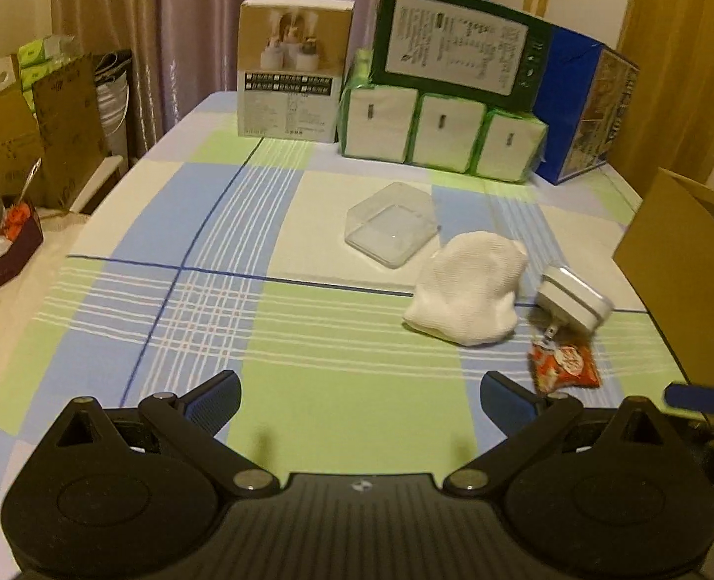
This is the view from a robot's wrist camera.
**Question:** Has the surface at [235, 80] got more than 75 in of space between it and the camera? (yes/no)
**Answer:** no

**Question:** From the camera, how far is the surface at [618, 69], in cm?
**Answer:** 38 cm

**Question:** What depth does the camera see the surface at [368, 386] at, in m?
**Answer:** 0.23 m

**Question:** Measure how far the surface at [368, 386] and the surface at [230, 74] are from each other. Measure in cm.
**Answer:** 141 cm

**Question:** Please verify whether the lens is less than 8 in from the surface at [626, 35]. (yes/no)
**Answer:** no

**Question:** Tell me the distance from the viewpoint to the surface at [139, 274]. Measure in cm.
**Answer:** 27 cm

